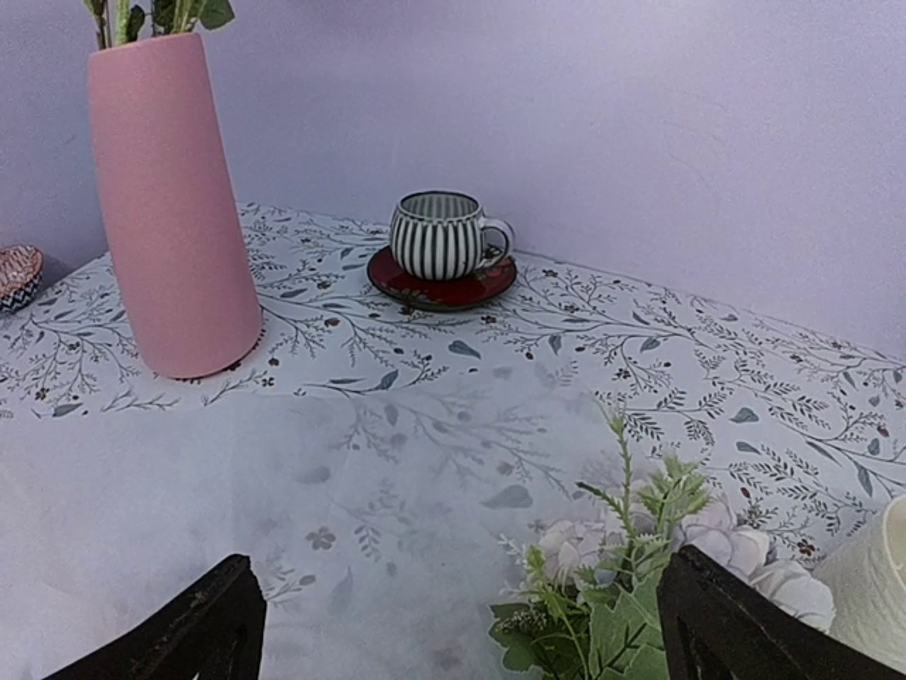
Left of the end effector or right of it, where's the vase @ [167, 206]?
left
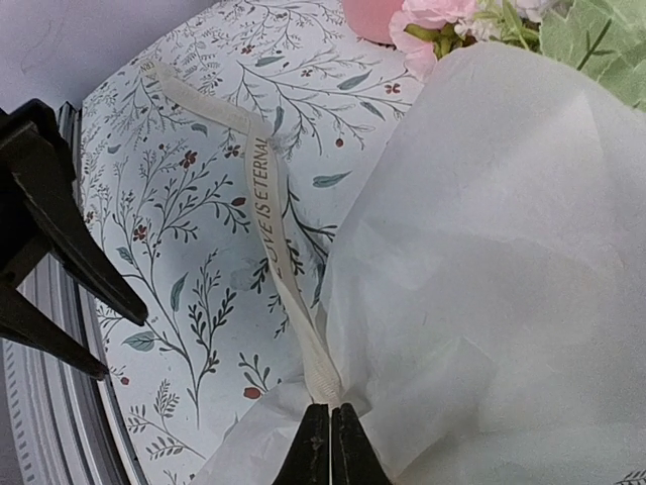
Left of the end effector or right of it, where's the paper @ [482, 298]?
right
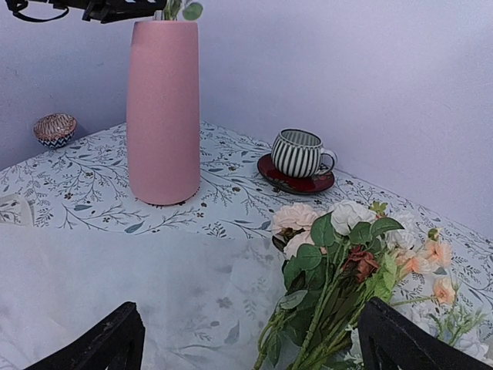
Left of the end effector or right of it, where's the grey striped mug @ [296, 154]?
right
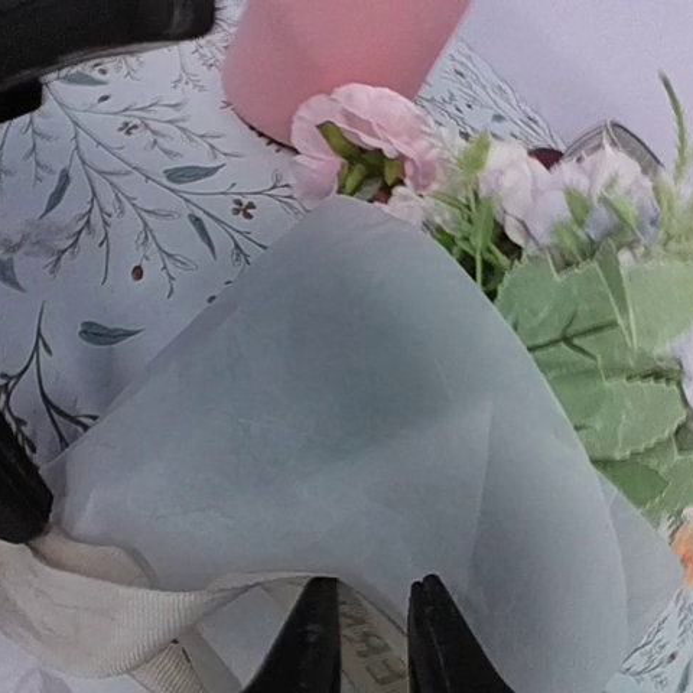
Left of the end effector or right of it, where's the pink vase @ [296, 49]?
left
